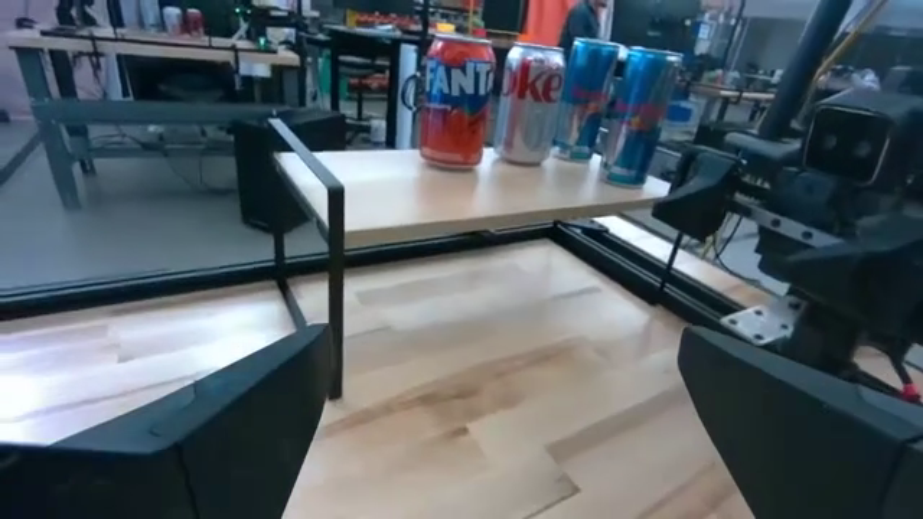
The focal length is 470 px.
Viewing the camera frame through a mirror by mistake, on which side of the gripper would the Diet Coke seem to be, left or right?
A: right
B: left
B
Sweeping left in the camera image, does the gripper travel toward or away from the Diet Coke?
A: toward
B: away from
B
